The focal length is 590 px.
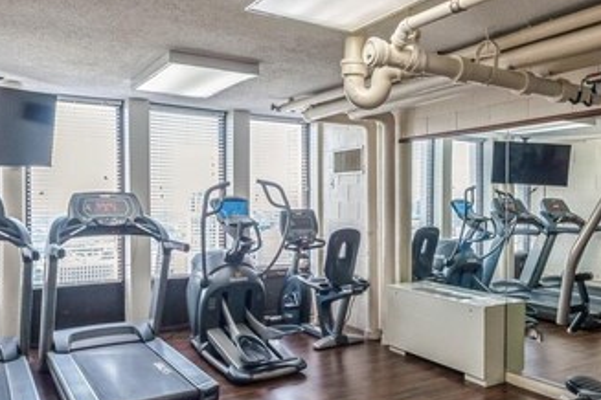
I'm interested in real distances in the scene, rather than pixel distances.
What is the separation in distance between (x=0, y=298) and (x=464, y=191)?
4455mm

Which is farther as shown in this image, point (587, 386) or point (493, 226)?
point (493, 226)

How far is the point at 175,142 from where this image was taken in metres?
6.72

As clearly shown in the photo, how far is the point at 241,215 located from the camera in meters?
5.41

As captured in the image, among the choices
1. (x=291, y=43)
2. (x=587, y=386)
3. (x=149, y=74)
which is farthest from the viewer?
(x=149, y=74)

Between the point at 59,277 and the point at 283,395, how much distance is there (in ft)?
10.1

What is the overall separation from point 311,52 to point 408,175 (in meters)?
1.88

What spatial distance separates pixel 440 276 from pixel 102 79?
355cm

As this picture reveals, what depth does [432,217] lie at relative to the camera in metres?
6.43

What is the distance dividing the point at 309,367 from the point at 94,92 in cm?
334

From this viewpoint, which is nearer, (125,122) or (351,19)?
(351,19)

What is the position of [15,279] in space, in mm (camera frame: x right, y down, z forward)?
(-2507, 749, 5781)

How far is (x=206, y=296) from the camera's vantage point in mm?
5195

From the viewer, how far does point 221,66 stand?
14.6 feet

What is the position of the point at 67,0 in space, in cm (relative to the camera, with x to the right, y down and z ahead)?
(-116, -100, 338)

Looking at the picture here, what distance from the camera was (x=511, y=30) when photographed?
134 inches

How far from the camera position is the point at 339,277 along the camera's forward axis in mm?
5647

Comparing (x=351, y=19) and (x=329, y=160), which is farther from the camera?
(x=329, y=160)

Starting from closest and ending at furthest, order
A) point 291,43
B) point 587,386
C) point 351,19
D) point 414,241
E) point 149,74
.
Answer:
1. point 587,386
2. point 351,19
3. point 291,43
4. point 149,74
5. point 414,241

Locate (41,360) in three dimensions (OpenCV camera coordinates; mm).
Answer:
(-1998, 1286, 4958)

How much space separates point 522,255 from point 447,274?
3.24 feet

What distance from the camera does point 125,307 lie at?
6.50 metres

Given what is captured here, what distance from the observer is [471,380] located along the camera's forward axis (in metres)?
4.31
